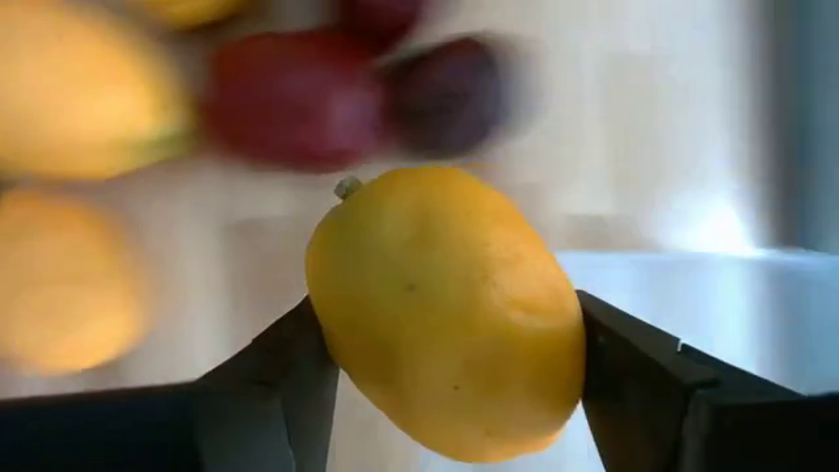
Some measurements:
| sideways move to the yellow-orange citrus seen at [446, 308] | Left: 0.7 cm. |
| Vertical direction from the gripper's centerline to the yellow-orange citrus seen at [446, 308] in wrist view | Up. |
